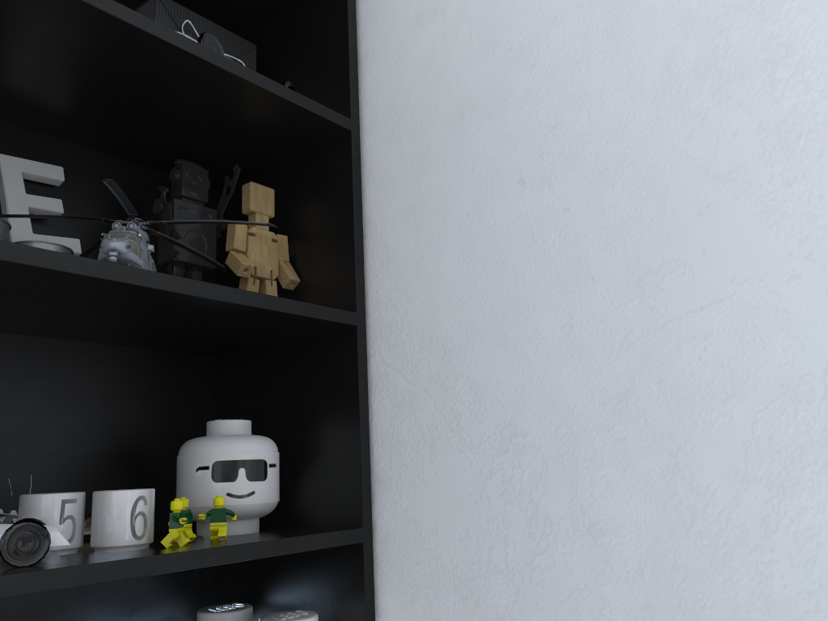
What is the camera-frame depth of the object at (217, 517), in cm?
88.9
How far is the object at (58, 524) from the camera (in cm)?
80.8
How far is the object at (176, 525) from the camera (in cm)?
82.0
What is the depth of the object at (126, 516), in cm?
82.5
